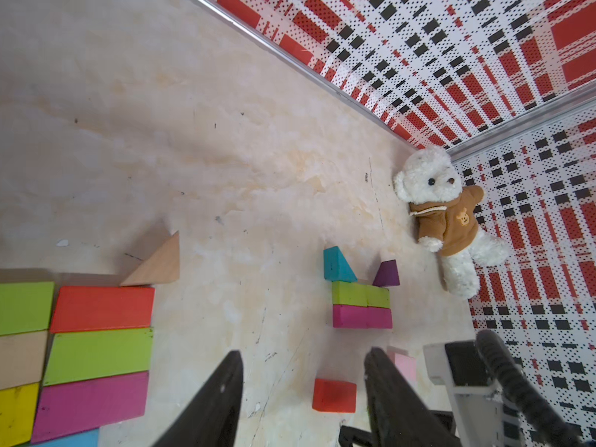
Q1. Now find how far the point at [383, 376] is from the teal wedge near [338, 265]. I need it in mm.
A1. 266 mm

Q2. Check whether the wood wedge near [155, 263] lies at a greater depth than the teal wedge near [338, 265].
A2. no

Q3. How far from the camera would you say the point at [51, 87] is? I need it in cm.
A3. 22.0 cm

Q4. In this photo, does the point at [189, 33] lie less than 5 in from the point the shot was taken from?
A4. no

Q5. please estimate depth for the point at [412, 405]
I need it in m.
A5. 0.066 m

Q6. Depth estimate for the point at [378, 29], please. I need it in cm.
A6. 44.7 cm

